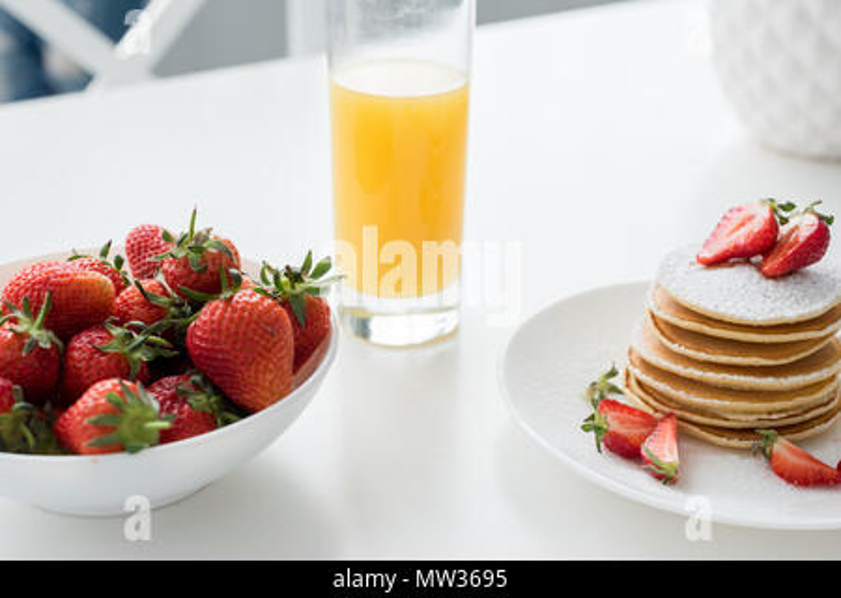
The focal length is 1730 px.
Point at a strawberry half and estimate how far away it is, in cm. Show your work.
Location: (744, 232)
Edges: (698, 260), (793, 204)
Apparent size = √((793 - 698)² + (260 - 204)²) = 110 px
True size ≈ 5.2 cm
Distance from the camera = focal length · true size / apparent size = 1730 · 5.2 / 110 = 81.8 cm
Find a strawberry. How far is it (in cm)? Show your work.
Location: (243, 346)
Edges: (223, 288), (270, 404)
Apparent size = √((270 - 223)² + (404 - 288)²) = 125 px
True size ≈ 5.2 cm
Distance from the camera = focal length · true size / apparent size = 1730 · 5.2 / 125 = 72.0 cm
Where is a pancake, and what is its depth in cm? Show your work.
Location: (733, 348)
Edges: (660, 339), (826, 342)
Apparent size = √((826 - 660)² + (342 - 339)²) = 166 px
True size ≈ 7.5 cm
Distance from the camera = focal length · true size / apparent size = 1730 · 7.5 / 166 = 78.2 cm
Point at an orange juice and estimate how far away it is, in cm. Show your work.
Location: (399, 174)
Edges: (399, 60), (400, 296)
Apparent size = √((400 - 399)² + (296 - 60)²) = 236 px
True size ≈ 11.8 cm
Distance from the camera = focal length · true size / apparent size = 1730 · 11.8 / 236 = 86.5 cm
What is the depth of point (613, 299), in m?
0.894
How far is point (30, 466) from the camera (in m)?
0.676
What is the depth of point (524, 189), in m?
1.074
